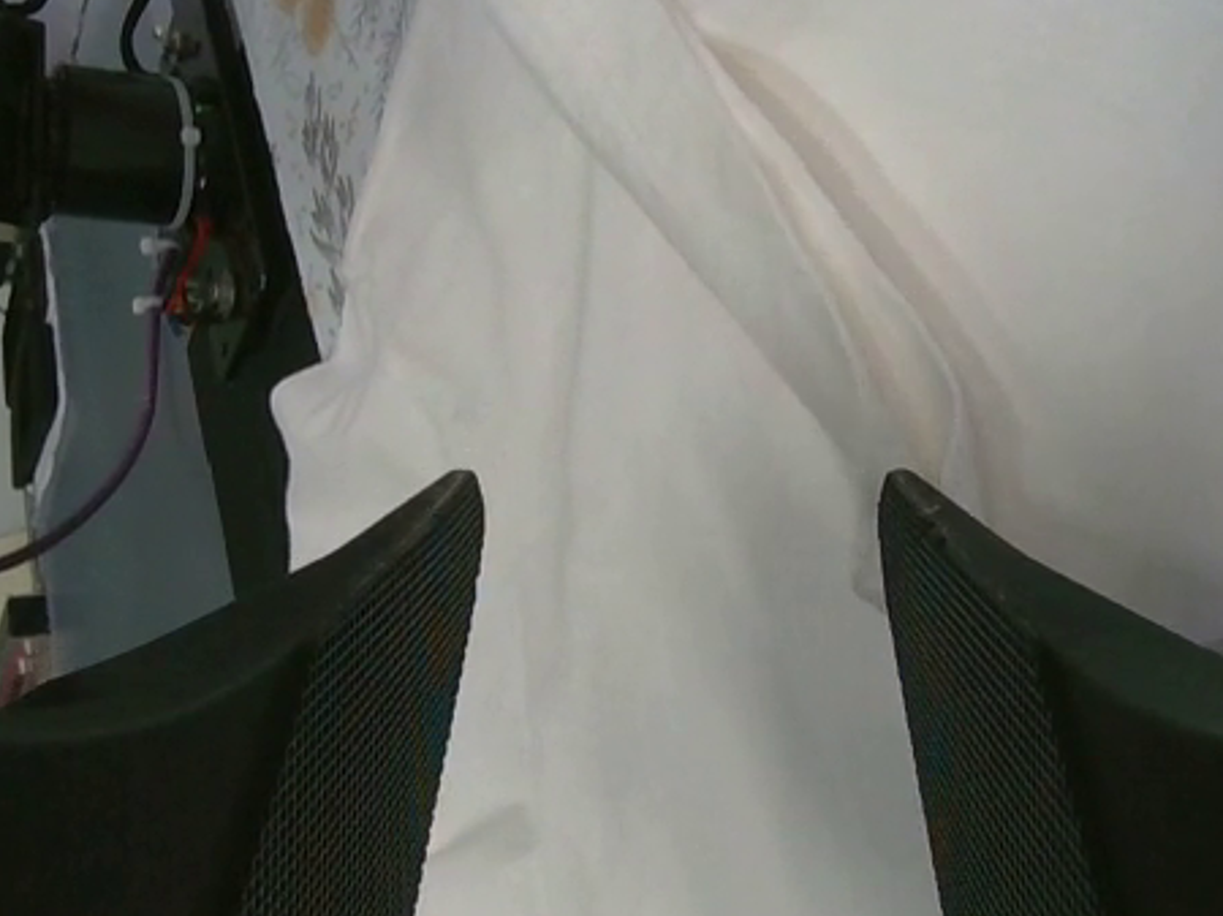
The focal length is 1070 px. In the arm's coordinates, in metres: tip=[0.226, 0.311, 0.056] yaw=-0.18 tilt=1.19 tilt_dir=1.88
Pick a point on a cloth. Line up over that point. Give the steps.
Cloth: at (1123, 44)
Spot straight below the gripper: (876, 486)
Error right in the image ≈ 0.047 m
Error up in the image ≈ 0.061 m
Image right, in the arm's axes = (cos(yaw), sin(yaw)) = (cos(-0.18), sin(-0.18)) = (0.984, -0.179)
Image up, in the arm's axes = (-sin(yaw), cos(yaw)) = (0.179, 0.984)
Move = error right * image right + error up * image up = 0.047 * (0.984, -0.179) + 0.061 * (0.179, 0.984) = (0.057, 0.052) m
Goal = tip + move = (0.226, 0.311) + (0.057, 0.052) = (0.283, 0.363) m
Length of the move = sqrt(0.057^2 + 0.052^2) = 0.077 m
Lined up already (within 0.02 m)? 0.077 >= 0.02, so no
